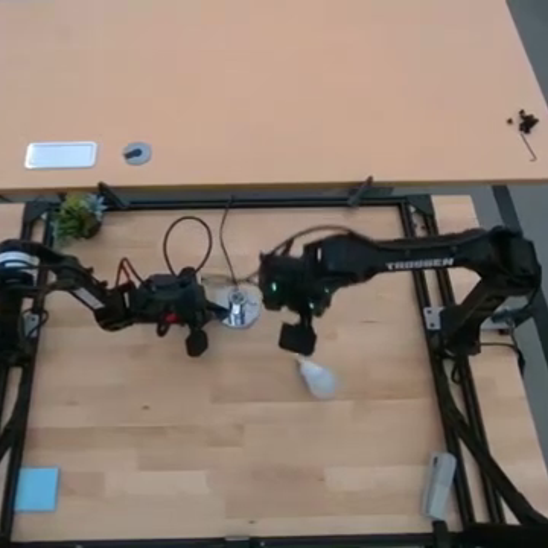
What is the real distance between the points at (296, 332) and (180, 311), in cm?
25.3
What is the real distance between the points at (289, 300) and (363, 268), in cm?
17.6
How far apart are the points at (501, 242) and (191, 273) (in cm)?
58.3
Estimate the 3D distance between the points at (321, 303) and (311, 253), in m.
0.103
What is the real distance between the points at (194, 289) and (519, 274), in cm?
54.9
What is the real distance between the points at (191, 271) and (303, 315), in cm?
29.2
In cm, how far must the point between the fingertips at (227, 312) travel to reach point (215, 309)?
3.0
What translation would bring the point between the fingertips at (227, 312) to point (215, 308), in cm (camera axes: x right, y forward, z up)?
-2.6, -1.9, 1.1
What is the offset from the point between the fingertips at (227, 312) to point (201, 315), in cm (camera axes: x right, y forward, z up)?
-5.4, -5.8, -0.2
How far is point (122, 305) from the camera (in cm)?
93.0
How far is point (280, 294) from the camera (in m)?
0.836
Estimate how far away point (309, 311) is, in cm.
83.7
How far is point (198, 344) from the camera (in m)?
0.960
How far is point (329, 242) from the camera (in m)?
0.719
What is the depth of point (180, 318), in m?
0.990
